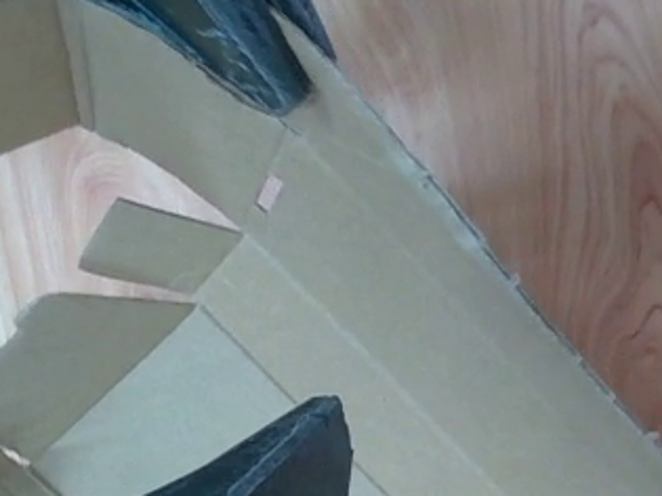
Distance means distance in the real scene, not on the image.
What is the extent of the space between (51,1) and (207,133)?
0.046 m

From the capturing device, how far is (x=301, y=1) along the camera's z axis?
0.517ft

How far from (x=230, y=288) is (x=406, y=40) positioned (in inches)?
4.57

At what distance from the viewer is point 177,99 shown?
0.820 ft

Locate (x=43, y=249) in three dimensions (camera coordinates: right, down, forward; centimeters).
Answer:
(-11.2, 0.2, 40.0)

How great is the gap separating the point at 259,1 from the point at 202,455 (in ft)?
0.802

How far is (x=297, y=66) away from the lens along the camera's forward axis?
16.3 cm

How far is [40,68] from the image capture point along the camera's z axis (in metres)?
0.257

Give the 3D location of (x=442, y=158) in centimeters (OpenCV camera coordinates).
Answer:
(4.4, -3.4, 35.0)

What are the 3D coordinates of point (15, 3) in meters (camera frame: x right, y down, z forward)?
(-0.071, -0.057, 0.239)

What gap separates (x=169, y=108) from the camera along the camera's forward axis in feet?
0.840

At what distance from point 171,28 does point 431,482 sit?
0.218 meters

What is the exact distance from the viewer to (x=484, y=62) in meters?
0.346

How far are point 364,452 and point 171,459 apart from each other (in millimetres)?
76

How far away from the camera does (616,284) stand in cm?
32.5

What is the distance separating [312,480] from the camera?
0.421 feet

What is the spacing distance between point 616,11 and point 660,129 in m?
0.048

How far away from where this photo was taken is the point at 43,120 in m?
0.270

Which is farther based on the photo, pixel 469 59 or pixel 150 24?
pixel 469 59
